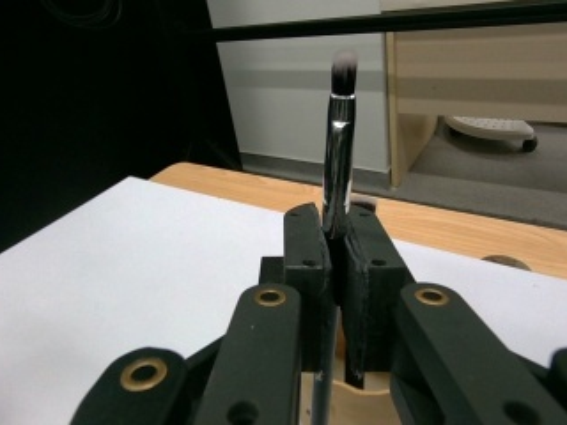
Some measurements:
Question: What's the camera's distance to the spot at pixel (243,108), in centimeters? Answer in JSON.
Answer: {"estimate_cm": 172.2}

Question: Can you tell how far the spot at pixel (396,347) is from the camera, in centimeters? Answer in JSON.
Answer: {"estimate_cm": 7.6}

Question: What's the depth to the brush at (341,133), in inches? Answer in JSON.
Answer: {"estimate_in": 3.3}

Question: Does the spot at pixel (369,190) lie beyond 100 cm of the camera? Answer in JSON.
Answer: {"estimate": true}

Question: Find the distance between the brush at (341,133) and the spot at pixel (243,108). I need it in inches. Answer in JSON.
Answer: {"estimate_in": 67.2}

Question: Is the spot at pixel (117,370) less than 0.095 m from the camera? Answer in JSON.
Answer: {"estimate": true}

